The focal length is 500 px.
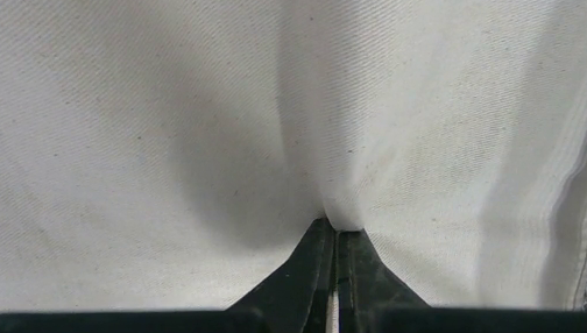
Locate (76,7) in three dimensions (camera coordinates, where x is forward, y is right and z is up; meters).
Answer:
(0.102, -0.042, 0.031)

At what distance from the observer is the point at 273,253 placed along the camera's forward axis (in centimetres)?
14.8

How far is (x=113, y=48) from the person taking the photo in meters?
0.107

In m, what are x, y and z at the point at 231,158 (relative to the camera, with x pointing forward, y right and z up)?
(0.127, -0.015, 0.002)

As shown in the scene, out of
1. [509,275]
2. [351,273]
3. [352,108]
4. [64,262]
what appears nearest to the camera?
[351,273]

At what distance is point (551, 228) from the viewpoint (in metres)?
0.157

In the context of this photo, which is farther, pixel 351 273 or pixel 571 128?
pixel 571 128

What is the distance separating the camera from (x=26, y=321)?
35 mm

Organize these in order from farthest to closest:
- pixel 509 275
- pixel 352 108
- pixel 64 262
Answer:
pixel 509 275 → pixel 64 262 → pixel 352 108

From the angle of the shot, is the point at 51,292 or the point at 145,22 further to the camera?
the point at 51,292

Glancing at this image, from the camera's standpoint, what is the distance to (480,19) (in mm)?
112

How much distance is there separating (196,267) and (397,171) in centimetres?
6.4

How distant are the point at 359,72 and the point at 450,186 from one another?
48 mm

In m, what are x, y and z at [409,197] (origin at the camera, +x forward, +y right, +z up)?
(0.140, 0.033, -0.009)

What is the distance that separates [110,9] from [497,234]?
12.7cm

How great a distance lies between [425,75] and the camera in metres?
0.118

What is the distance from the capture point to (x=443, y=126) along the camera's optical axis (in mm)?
128

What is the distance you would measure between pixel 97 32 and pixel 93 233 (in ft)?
0.181

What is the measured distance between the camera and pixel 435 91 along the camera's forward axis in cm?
12.2

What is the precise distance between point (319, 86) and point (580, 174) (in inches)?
3.48

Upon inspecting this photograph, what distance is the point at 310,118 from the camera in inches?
4.75

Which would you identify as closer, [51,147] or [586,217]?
[51,147]
